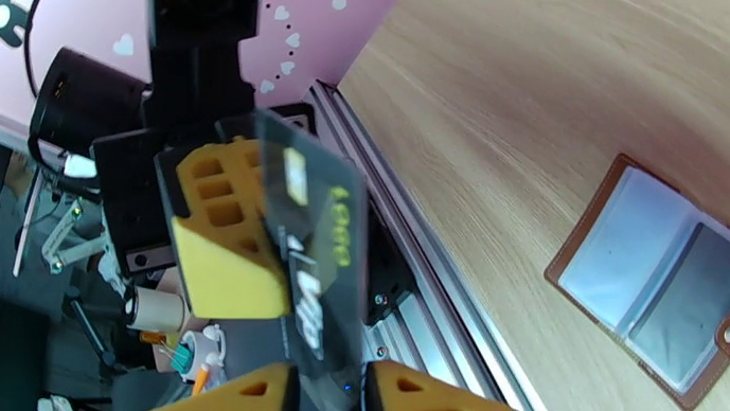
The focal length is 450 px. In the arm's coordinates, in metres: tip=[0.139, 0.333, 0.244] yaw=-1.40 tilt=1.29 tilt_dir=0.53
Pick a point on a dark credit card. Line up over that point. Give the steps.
Dark credit card: at (316, 194)
Where the gripper would land: (345, 381)
Offset right in the picture ~ 0.020 m (as if seen from straight overhead; perspective puts the point's pixel left of the landing spot)
Offset up in the picture ~ 0.031 m
Picture right, in the arm's axes = (cos(yaw), sin(yaw)) = (cos(-1.40), sin(-1.40)) = (0.170, -0.985)
Picture up, in the arm's axes = (-sin(yaw), cos(yaw)) = (0.985, 0.170)
Move = offset right * picture right + offset up * picture up = 0.020 * (0.170, -0.985) + 0.031 * (0.985, 0.170) = (0.034, -0.014) m
New position = tip + move = (0.139, 0.333) + (0.034, -0.014) = (0.173, 0.319) m
Length of the move = sqrt(0.034**2 + (-0.014)**2) = 0.037 m
Lined up to begin with (within 0.02 m)? 0.037 >= 0.02, so no
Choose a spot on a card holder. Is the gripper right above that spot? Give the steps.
Card holder: at (645, 263)
Where the gripper would land: (345, 381)
Offset right in the picture ~ 0.034 m
Offset up in the picture ~ 0.063 m
Picture right, in the arm's axes = (cos(yaw), sin(yaw)) = (cos(-1.40), sin(-1.40)) = (0.170, -0.985)
Picture up, in the arm's axes = (-sin(yaw), cos(yaw)) = (0.985, 0.170)
Move = offset right * picture right + offset up * picture up = 0.034 * (0.170, -0.985) + 0.063 * (0.985, 0.170) = (0.068, -0.023) m
New position = tip + move = (0.139, 0.333) + (0.068, -0.023) = (0.207, 0.310) m
Length of the move = sqrt(0.068**2 + (-0.023)**2) = 0.072 m
Lined up (within 0.02 m)? 0.072 >= 0.02, so no
